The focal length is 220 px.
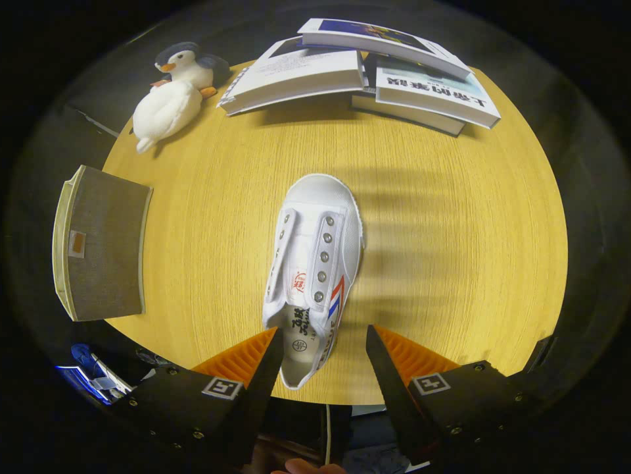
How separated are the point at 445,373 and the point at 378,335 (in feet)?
0.206

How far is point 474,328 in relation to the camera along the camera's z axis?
181 millimetres

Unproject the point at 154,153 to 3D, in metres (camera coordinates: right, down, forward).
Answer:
(-0.366, -0.219, 0.350)

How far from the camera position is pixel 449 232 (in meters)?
0.212

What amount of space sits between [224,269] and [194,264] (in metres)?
0.057

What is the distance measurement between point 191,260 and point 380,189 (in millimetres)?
275

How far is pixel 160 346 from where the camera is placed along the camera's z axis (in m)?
0.270

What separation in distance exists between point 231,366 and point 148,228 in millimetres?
356

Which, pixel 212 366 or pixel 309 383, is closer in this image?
pixel 212 366

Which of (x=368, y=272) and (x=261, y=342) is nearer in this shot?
(x=261, y=342)

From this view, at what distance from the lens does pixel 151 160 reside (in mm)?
347

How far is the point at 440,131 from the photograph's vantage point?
0.767 ft

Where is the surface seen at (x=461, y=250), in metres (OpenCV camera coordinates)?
(0.166, 0.016, 0.205)

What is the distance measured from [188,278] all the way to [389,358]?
28.5cm

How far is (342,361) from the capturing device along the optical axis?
0.206 meters

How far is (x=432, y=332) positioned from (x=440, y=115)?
30.4 cm

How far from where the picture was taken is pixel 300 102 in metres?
0.287

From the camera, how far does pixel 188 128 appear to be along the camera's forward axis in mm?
336

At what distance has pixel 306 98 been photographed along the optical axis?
0.286 metres

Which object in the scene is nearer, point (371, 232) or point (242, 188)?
point (371, 232)

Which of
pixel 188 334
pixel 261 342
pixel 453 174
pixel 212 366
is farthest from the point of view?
pixel 188 334

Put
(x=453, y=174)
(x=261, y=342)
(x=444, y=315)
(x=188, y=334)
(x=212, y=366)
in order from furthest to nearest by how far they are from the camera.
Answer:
(x=188, y=334)
(x=453, y=174)
(x=444, y=315)
(x=261, y=342)
(x=212, y=366)

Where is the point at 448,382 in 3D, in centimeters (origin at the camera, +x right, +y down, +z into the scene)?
(5.5, 6.9, 5.6)
